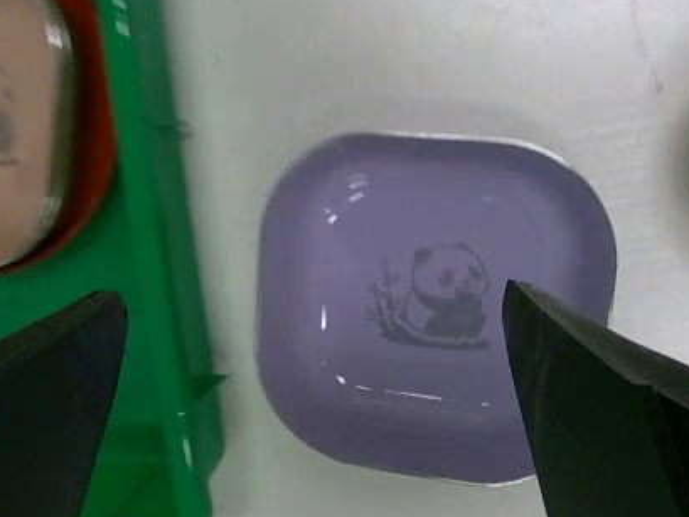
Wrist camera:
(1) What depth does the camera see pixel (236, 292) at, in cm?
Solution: 32.8cm
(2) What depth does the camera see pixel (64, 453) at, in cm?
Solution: 11.7cm
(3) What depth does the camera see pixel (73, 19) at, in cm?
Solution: 29.9cm
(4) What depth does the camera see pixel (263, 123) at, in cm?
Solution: 30.9cm
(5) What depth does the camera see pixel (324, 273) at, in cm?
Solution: 31.0cm
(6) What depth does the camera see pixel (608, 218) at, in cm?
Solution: 26.7cm
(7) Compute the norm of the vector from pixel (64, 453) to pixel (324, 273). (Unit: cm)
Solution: 19.8cm
